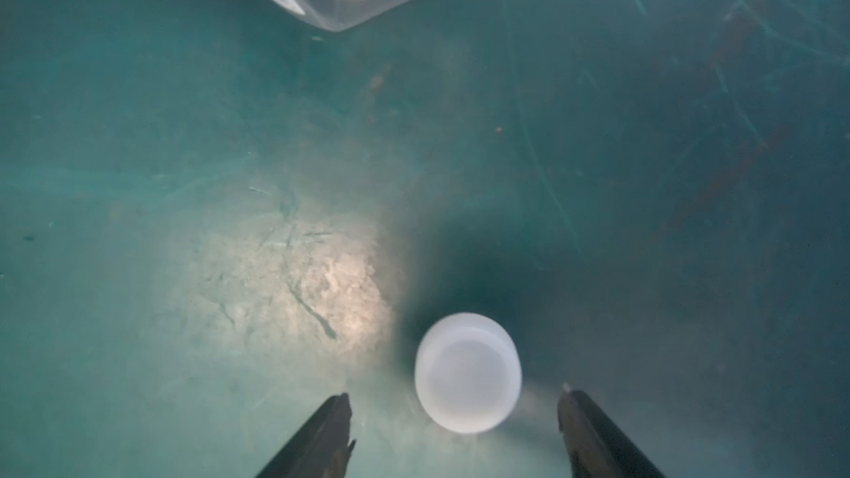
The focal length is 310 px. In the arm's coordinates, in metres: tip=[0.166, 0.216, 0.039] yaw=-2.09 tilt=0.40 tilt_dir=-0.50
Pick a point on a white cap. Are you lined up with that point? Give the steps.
White cap: at (466, 361)
Spot straight below the gripper: (452, 380)
Error right in the picture ≈ 0.005 m
Error up in the picture ≈ 0.007 m
Picture right, in the arm's axes = (cos(yaw), sin(yaw)) = (cos(-2.09), sin(-2.09)) = (-0.496, -0.868)
Picture up, in the arm's axes = (-sin(yaw), cos(yaw)) = (0.868, -0.496)
Move = error right × picture right + error up × picture up = 0.005 × (-0.496, -0.868) + 0.007 × (0.868, -0.496) = (0.004, -0.008) m
Target = tip + move = (0.166, 0.216) + (0.004, -0.008) = (0.170, 0.208) m
Distance to move = √(0.004² + (-0.008)²) = 0.009 m
Lined up (within 0.02 m)? 0.009 < 0.02, so yes
